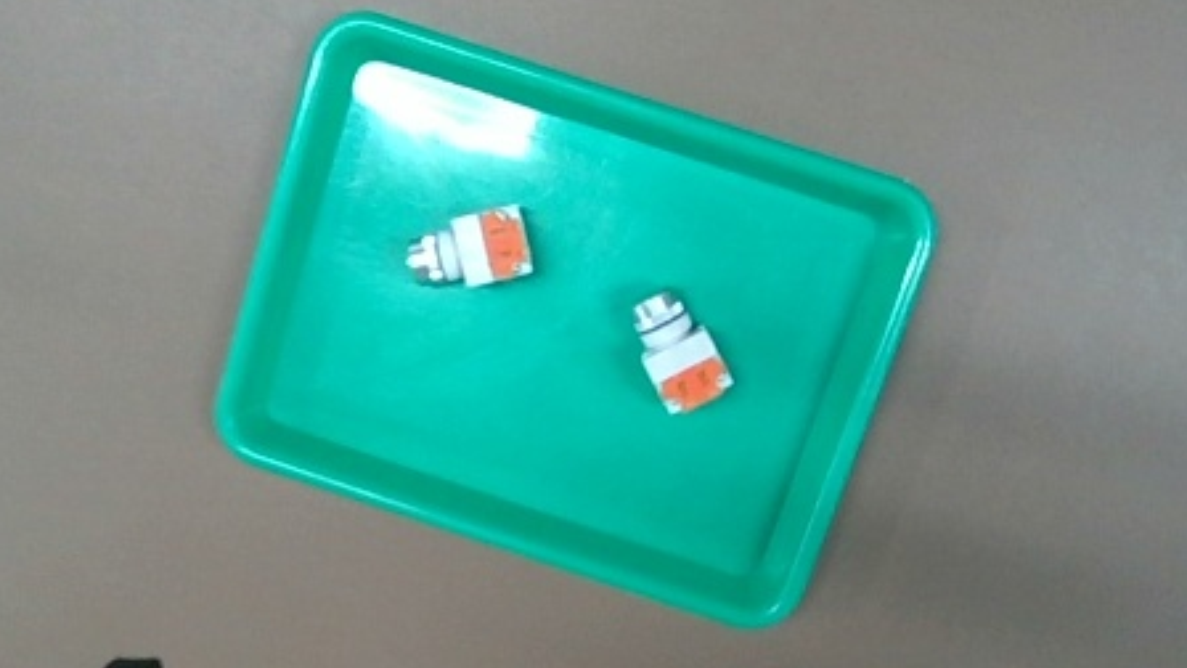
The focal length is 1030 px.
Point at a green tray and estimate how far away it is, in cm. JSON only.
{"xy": [491, 412], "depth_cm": 58.0}
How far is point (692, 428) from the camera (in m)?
0.572
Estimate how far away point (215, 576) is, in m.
0.605
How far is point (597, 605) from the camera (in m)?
0.591
